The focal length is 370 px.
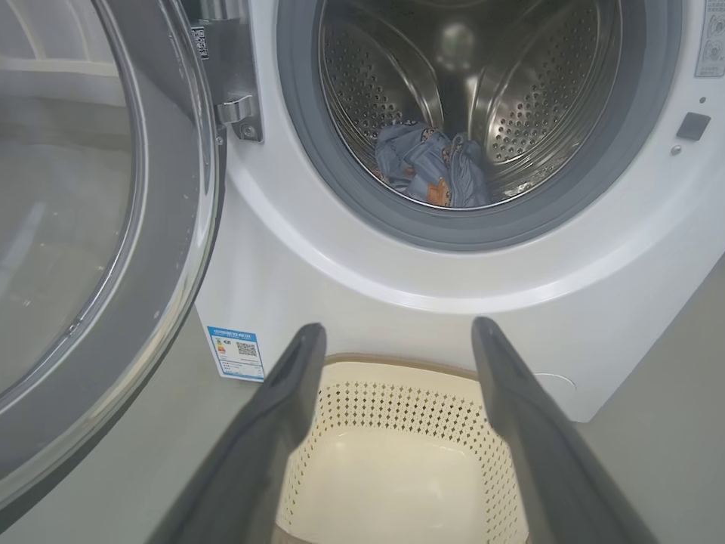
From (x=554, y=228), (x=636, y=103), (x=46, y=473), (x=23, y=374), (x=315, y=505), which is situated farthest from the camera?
(x=315, y=505)

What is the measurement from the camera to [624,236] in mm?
338

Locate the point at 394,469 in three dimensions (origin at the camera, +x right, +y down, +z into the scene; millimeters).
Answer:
(43, 263, 490)

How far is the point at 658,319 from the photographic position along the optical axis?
37.7 centimetres

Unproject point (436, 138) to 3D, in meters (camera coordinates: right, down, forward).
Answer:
(0.103, -0.187, 0.506)

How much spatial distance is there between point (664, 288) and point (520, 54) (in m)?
0.400

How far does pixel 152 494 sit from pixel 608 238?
1.935ft

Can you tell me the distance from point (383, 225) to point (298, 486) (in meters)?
0.332

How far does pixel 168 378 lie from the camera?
59.0 centimetres

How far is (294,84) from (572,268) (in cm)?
32.5

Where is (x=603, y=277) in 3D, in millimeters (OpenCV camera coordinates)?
(251, 7, 356)

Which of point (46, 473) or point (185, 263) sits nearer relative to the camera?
point (46, 473)

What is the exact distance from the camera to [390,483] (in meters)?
0.475

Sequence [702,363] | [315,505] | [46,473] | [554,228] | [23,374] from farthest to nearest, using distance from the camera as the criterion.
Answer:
[702,363] → [315,505] → [554,228] → [23,374] → [46,473]

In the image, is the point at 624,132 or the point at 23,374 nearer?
the point at 23,374

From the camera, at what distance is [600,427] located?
20.81 inches

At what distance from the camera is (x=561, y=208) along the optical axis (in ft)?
1.101

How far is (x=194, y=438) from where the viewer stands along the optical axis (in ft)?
1.690

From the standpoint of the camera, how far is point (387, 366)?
46.5 centimetres

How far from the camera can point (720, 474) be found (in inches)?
18.41

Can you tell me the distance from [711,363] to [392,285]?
2.317ft

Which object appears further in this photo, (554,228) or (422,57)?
(422,57)

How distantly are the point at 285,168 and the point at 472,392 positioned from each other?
342 mm
